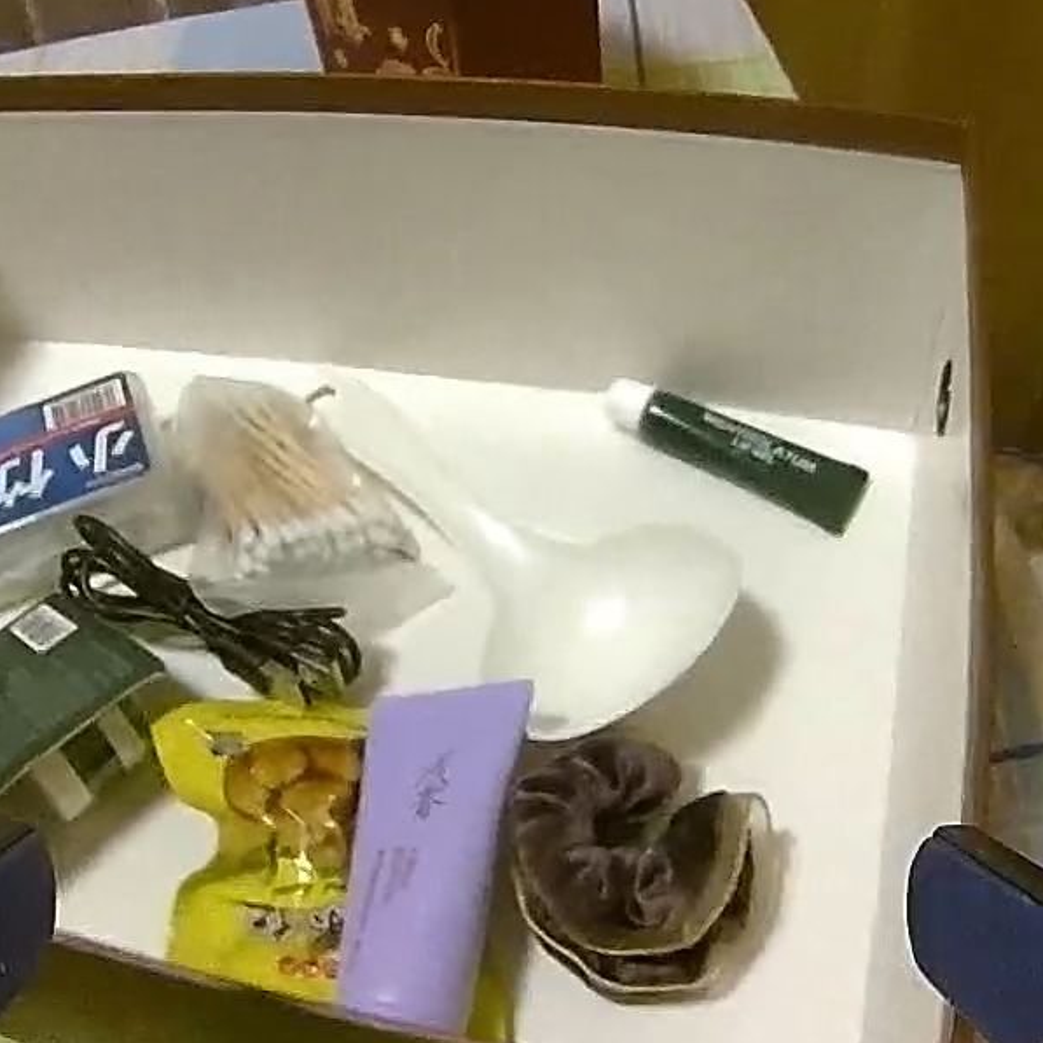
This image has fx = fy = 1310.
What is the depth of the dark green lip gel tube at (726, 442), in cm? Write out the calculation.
Real size ≈ 8.4 cm
Edges: (611, 387), (856, 506)
Size in pixels = sqrt((856 - 611)^2 + (506 - 387)^2) = 272 px
Depth = focal length * real size / size in pixels = 1310 * 8.4 / 272 = 40.5 cm
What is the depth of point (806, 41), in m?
0.666
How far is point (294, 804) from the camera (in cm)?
31.7
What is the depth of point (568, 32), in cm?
47.1
